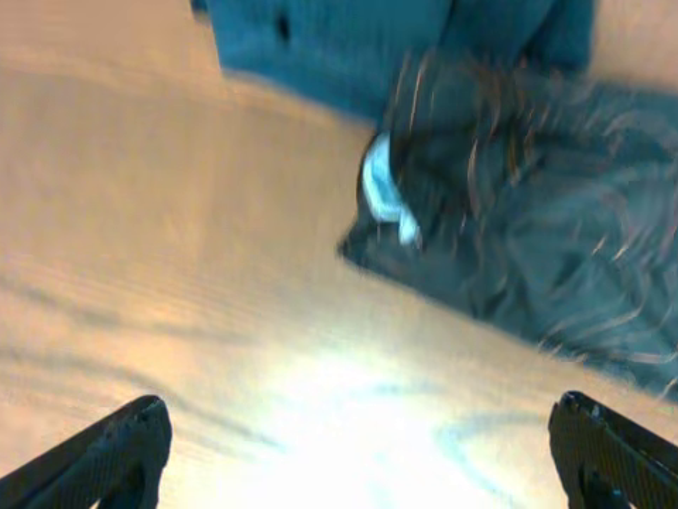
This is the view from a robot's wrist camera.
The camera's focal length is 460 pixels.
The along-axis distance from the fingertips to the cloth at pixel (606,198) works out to 25 centimetres.
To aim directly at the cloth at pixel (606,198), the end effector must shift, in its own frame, down.
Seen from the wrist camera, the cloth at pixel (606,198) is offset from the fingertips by 18 centimetres right.
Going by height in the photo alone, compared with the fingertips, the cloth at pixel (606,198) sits higher.
